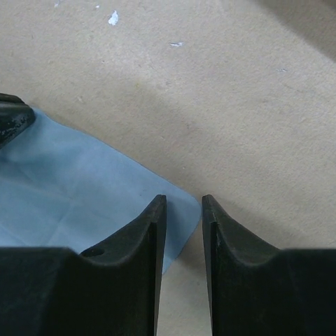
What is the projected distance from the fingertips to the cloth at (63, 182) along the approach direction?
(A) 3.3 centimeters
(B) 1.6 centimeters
B
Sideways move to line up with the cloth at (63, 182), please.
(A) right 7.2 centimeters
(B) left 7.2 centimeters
B
